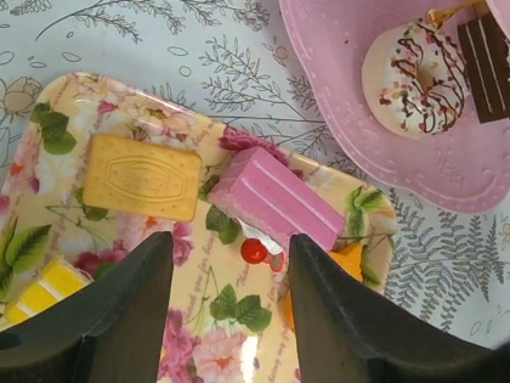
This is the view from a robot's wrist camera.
Q1. Which of the donut near column 413, row 75 or the yellow biscuit near column 141, row 175 would come nearer the other if slid leftward in the camera's view?
A1. the donut

Q2. After releasing the donut near column 413, row 75, which way in the camera image should the wrist move to get to the yellow biscuit near column 141, row 175, left or right?
A2. left

